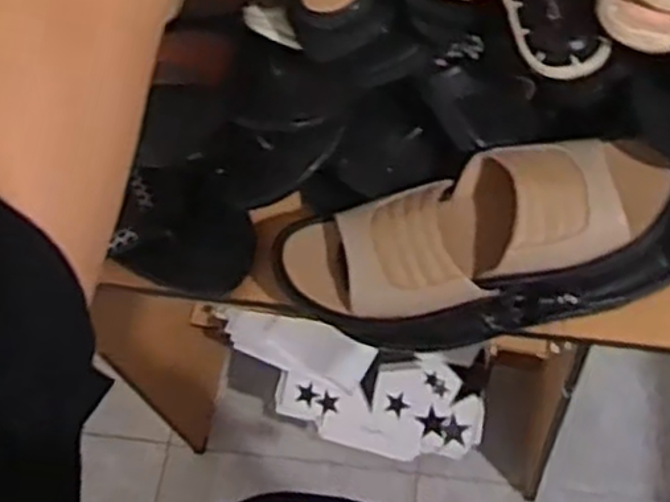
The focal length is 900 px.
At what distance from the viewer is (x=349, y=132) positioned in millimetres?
771

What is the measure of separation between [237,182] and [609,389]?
91.0cm

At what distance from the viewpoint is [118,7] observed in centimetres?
27.2

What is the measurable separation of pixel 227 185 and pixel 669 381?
91.3 centimetres

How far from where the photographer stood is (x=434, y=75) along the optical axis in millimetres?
725

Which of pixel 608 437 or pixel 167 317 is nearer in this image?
pixel 167 317

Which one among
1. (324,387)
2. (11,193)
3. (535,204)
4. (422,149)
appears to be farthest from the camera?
(324,387)

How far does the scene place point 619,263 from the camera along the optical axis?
0.690 m

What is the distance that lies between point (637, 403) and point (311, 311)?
2.872 ft

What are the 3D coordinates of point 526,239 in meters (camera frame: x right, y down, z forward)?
(0.141, -0.008, 0.662)

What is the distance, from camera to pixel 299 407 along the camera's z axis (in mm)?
1233

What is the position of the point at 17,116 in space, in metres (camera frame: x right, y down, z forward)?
(-0.088, -0.037, 0.252)

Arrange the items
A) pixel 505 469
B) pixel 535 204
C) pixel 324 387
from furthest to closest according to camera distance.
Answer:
pixel 505 469
pixel 324 387
pixel 535 204

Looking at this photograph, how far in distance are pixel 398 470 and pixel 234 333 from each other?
1.207 ft

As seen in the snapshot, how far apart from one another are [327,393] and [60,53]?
0.988m

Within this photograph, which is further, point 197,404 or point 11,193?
point 197,404

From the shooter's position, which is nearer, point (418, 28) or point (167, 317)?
point (418, 28)

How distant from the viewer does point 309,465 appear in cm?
141.4

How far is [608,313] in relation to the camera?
73.7 centimetres

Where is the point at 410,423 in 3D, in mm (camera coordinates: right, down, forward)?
(100, 228, 1195)

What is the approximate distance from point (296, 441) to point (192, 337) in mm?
263

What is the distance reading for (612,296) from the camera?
721 mm

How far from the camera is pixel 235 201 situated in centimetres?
78.9
